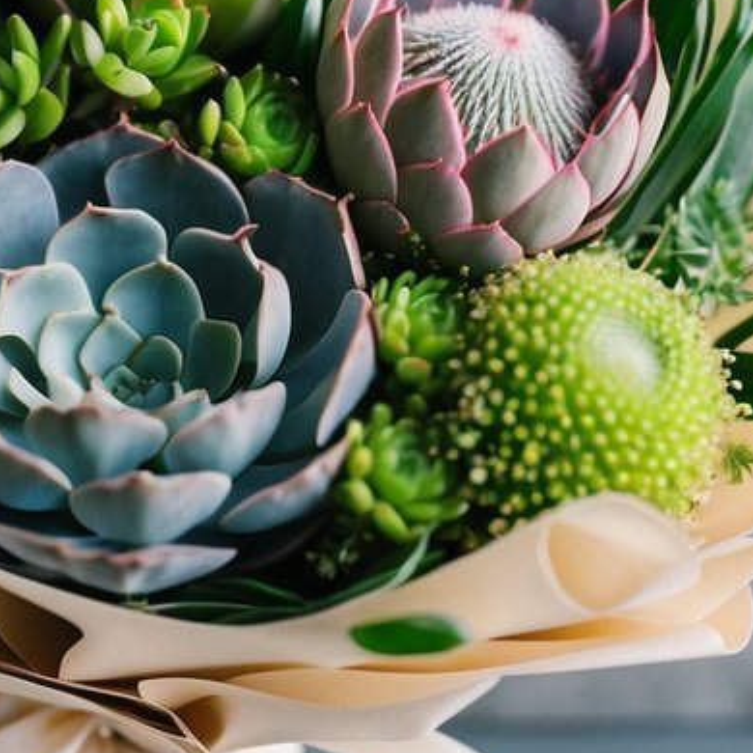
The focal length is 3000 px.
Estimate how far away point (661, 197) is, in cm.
77.2
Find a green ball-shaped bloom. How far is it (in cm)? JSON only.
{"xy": [585, 390], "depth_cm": 69.5}
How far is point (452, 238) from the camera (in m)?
0.729
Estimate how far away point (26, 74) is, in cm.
74.6
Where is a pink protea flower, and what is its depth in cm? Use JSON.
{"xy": [485, 101], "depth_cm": 73.7}
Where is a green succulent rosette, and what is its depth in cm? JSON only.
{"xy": [118, 367], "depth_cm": 72.2}
